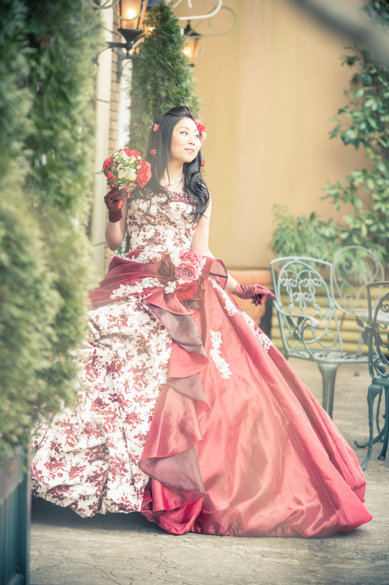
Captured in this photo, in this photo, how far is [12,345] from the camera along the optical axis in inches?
96.0

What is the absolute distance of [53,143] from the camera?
8.48ft

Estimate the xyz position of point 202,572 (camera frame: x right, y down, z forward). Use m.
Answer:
(0.03, 0.92, 3.60)

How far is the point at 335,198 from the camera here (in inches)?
520

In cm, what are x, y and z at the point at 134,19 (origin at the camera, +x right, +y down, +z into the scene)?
(-39, -178, 714)

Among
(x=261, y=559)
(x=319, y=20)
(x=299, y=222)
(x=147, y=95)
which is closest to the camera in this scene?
(x=319, y=20)

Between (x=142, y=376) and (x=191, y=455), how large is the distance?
44cm

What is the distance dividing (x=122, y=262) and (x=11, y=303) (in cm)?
279

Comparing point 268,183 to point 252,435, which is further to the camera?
point 268,183

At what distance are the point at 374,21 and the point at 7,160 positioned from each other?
788 mm

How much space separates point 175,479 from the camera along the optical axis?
4094 mm

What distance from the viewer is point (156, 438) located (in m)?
4.21

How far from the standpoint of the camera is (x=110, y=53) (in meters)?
8.58

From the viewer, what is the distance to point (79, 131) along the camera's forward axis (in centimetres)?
274

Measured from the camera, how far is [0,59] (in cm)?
221

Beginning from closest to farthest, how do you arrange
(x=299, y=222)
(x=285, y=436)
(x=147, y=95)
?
1. (x=285, y=436)
2. (x=147, y=95)
3. (x=299, y=222)

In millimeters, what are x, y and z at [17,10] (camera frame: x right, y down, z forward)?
(-364, -580, 2254)

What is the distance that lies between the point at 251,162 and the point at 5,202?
12.2 m

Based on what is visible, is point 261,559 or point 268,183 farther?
point 268,183

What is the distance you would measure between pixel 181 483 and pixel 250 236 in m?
10.5

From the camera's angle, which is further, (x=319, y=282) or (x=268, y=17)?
(x=268, y=17)

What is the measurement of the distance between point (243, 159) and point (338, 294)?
2.94 meters

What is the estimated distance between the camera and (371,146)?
44.7 ft
